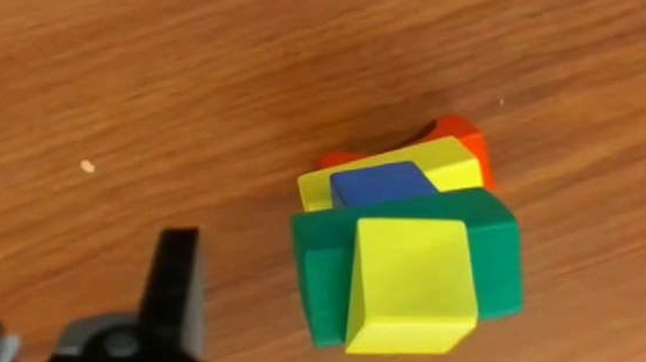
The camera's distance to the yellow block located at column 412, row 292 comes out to 9 inches.
